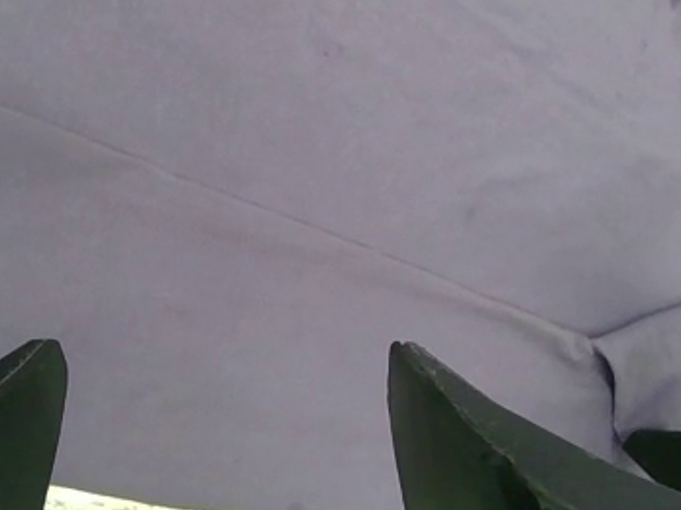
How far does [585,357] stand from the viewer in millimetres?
428

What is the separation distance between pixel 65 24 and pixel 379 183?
0.15m

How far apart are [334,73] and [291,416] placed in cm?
14.5

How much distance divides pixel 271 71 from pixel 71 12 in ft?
0.27

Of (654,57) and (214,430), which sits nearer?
(214,430)

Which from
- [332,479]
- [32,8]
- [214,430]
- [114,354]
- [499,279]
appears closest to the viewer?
[32,8]

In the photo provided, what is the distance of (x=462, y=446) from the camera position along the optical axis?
0.318ft

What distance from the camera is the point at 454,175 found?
0.37 m

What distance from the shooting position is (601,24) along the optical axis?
42.6cm

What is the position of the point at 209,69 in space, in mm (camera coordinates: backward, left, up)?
(-289, 51, 71)

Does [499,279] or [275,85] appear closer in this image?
[275,85]

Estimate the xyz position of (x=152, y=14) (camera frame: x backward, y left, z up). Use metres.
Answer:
(-0.274, 0.070, 0.089)

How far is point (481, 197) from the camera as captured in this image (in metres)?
0.38

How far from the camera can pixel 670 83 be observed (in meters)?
0.47

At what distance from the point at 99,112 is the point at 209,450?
135mm

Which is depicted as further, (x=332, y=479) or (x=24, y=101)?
(x=332, y=479)

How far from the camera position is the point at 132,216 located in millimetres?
273

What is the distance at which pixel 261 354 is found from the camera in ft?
1.01

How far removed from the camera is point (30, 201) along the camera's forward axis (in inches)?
9.90

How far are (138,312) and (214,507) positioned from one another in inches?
3.32

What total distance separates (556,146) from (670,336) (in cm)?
14.8

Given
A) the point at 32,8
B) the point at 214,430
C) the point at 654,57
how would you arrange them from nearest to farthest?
the point at 32,8 → the point at 214,430 → the point at 654,57

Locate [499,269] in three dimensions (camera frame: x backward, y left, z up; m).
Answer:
(-0.387, -0.077, -0.007)
